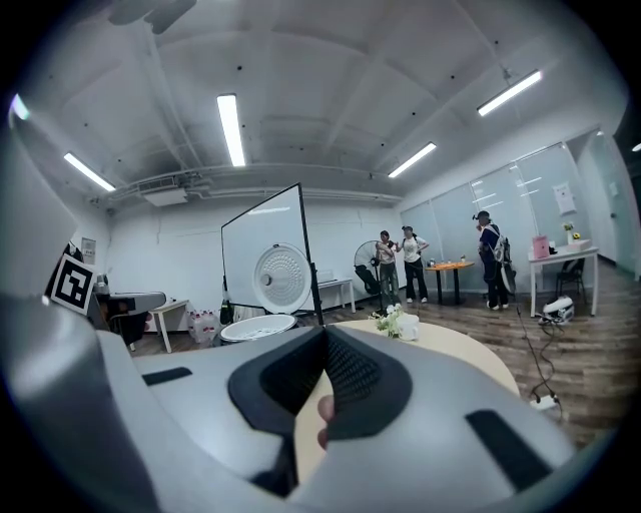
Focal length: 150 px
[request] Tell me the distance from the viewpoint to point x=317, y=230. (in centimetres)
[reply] I'd say 348.2 cm.
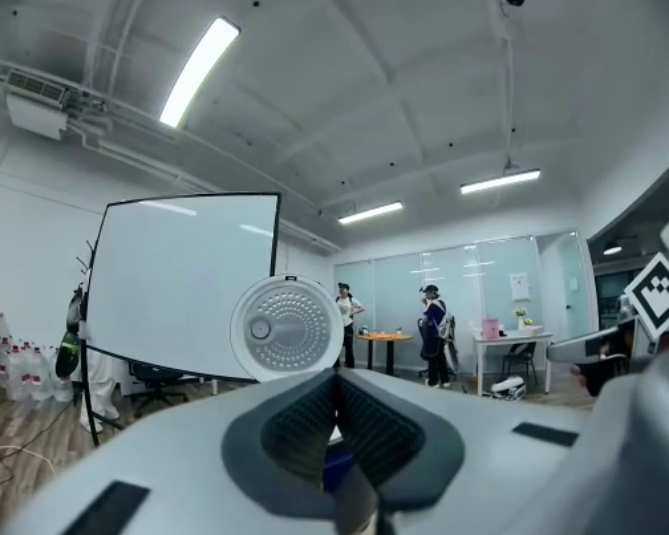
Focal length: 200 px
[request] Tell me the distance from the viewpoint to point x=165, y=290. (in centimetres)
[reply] I'd say 76.0 cm.
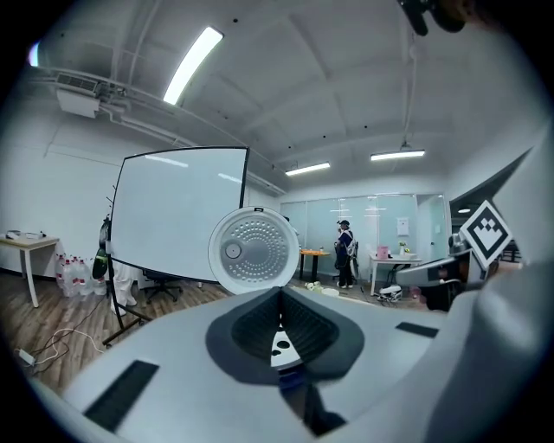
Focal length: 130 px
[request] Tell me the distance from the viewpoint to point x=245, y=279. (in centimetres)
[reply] I'd say 35.0 cm.
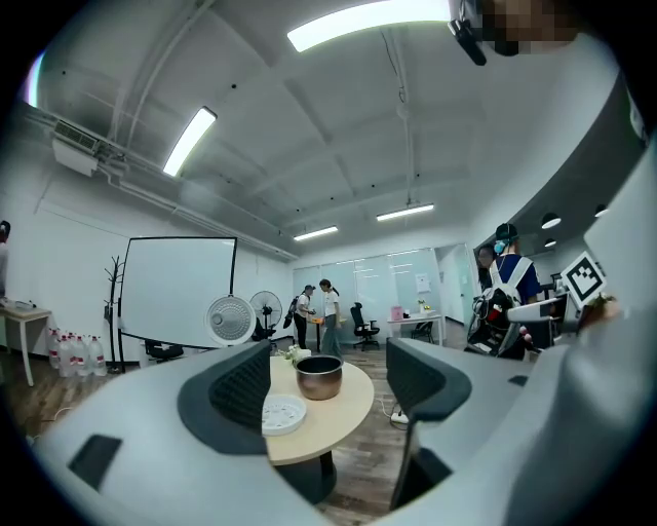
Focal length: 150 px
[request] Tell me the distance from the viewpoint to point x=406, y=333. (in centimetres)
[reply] I'd say 323.6 cm.
